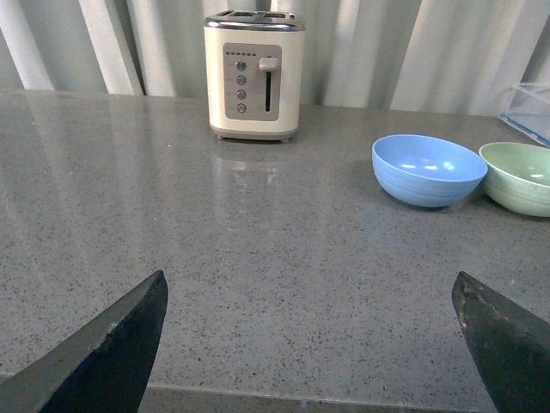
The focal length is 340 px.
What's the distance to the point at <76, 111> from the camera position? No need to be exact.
69 cm from the camera.
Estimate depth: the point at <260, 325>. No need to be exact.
About 26 cm from the camera.
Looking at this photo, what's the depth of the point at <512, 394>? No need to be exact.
About 8 cm from the camera.
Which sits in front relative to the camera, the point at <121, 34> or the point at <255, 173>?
The point at <255, 173>, I think.
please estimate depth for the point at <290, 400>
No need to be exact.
It's 22 cm away.
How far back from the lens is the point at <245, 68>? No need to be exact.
About 49 cm.
